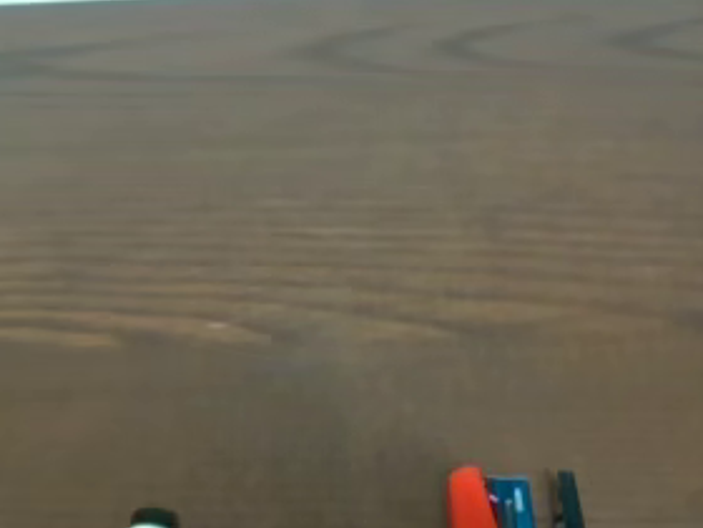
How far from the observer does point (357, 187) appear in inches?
15.95

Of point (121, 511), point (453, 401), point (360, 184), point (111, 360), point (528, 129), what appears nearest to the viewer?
point (121, 511)

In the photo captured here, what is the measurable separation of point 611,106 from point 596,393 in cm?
20.8

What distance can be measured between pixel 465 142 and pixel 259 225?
0.400 ft

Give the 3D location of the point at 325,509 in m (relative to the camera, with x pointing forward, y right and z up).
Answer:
(0.272, -0.009, -0.081)

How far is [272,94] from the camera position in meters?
0.480

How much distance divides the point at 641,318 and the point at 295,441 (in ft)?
0.481

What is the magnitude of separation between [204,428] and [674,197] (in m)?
0.242

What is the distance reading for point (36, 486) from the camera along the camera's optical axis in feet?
0.933

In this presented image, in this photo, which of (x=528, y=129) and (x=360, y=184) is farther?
(x=528, y=129)

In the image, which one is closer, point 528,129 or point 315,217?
point 315,217

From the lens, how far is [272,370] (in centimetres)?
31.8

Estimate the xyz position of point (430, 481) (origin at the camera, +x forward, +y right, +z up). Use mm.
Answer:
(277, 27, -73)

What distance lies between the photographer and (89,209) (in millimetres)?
404

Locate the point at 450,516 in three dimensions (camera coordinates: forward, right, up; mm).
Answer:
(247, 30, -76)

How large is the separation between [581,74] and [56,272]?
312 millimetres

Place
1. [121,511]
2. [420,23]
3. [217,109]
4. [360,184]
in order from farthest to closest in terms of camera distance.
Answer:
[420,23] → [217,109] → [360,184] → [121,511]

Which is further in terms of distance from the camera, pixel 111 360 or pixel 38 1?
pixel 38 1

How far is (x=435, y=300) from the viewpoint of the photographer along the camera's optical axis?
0.341m

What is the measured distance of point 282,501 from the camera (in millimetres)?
274

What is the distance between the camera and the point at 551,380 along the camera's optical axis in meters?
0.306

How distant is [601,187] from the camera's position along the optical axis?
39.3 centimetres

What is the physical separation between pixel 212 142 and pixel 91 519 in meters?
0.229
